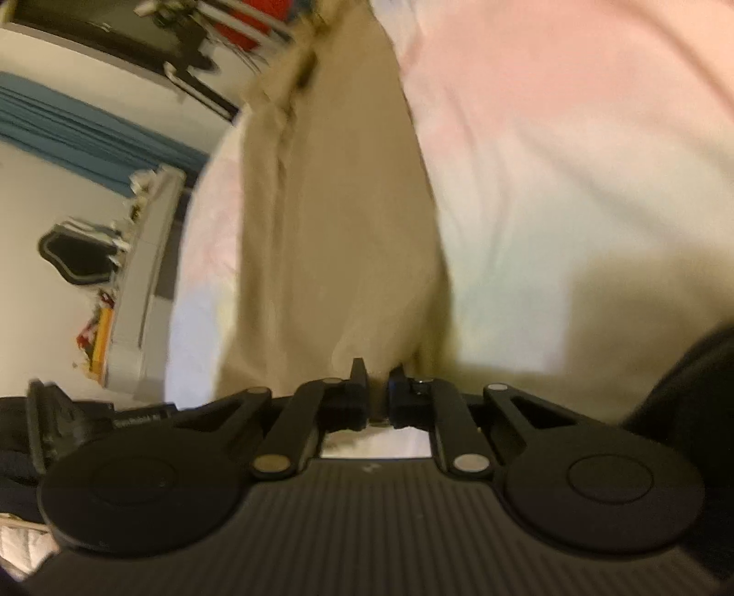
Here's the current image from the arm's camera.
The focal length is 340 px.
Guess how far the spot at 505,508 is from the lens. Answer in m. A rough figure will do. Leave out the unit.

0.05

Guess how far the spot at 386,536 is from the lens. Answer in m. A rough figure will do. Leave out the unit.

0.04

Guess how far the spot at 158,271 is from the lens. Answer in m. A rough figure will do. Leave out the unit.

1.30

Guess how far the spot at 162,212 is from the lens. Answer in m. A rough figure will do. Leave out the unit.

1.45

